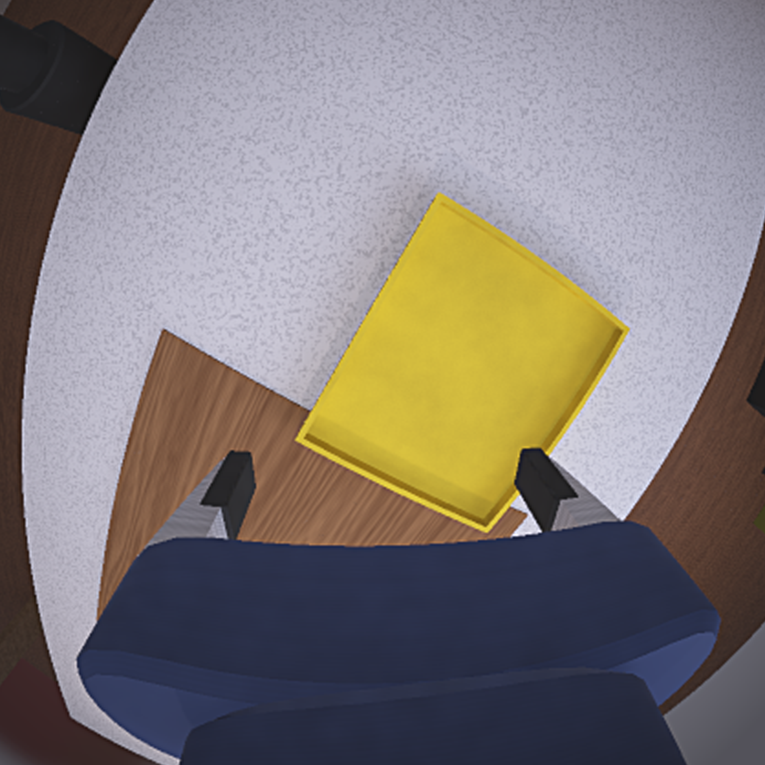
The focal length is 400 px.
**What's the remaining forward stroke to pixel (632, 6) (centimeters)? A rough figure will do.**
14 cm

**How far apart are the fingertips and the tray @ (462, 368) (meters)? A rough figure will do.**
0.14 m

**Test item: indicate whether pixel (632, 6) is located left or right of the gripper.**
Right

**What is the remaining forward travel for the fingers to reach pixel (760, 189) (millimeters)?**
122 mm

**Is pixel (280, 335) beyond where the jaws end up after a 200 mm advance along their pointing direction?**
Nope

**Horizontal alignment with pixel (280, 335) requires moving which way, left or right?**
Left

